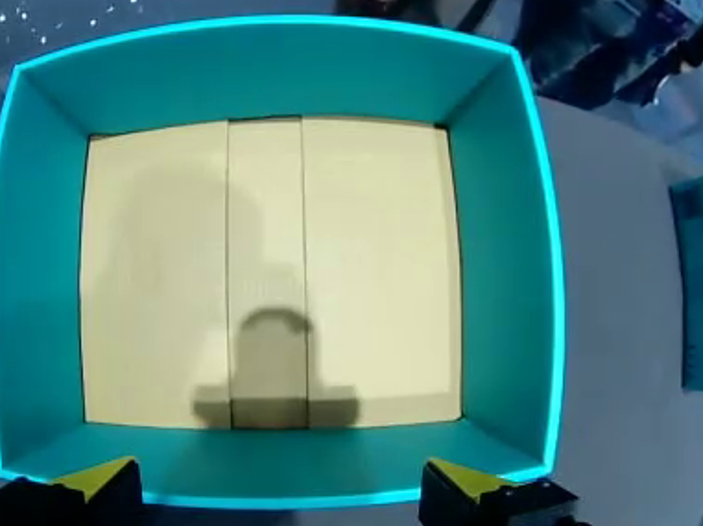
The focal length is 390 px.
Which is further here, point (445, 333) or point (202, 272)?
point (445, 333)

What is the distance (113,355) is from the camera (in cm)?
29.4

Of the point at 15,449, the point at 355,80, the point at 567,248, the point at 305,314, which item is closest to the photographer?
the point at 15,449

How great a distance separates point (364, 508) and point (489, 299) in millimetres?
222

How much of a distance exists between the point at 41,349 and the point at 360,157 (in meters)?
0.319

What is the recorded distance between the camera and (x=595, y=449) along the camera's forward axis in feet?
1.208

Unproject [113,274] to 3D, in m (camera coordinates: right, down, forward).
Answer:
(-0.211, 0.004, 0.304)

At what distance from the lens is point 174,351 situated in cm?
30.4

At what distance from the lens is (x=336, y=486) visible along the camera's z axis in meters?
0.196

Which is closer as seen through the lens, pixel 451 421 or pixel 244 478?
pixel 244 478

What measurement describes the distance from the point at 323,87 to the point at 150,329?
0.833ft

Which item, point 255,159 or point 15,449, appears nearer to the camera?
point 15,449

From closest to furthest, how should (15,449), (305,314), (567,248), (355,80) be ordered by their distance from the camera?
1. (15,449)
2. (355,80)
3. (305,314)
4. (567,248)

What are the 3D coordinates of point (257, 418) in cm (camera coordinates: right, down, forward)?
(-7.9, 13.1, 30.7)

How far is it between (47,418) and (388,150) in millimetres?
377

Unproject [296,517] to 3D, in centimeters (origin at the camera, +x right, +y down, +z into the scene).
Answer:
(-4.6, 23.3, 30.2)

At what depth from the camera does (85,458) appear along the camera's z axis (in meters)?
0.195

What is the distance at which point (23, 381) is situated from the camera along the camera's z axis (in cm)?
19.5

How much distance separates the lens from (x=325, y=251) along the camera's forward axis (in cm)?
33.8

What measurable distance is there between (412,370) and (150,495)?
24.0 centimetres

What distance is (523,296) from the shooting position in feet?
0.847

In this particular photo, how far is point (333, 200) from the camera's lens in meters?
0.345

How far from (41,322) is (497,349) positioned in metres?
0.359
